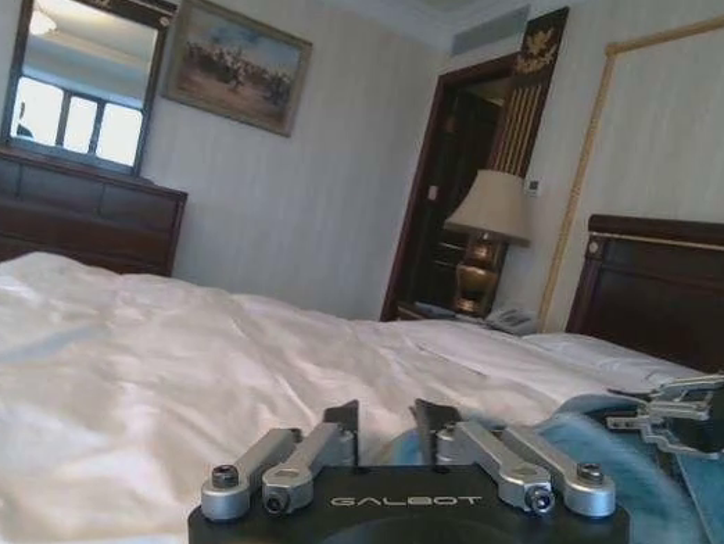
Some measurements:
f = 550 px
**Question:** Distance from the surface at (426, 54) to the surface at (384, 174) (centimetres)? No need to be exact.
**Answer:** Roughly 88cm

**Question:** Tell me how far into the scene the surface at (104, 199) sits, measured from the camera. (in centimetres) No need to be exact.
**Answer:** Roughly 270cm

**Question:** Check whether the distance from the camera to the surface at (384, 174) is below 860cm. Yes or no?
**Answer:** Yes

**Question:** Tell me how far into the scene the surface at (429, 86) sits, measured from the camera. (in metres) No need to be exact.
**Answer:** Roughly 3.91m

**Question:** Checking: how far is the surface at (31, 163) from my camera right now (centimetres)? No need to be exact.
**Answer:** Roughly 255cm

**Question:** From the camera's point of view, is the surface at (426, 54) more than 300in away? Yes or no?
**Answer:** No

